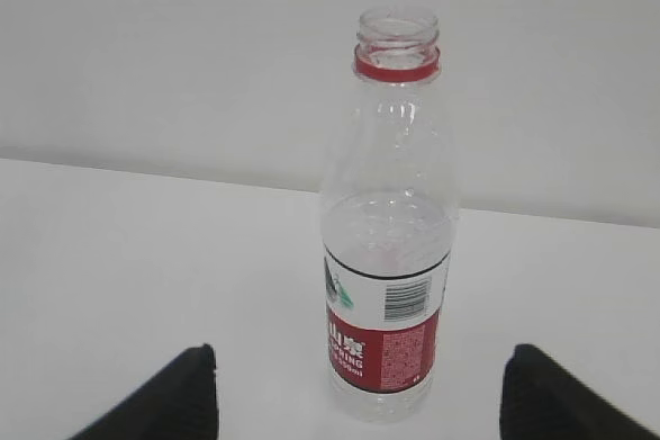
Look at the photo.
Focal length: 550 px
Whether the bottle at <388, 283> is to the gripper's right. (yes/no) yes
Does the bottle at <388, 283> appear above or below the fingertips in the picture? above
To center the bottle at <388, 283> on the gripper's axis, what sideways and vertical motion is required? right 16 mm, down 43 mm
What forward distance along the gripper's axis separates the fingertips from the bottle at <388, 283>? 118 mm
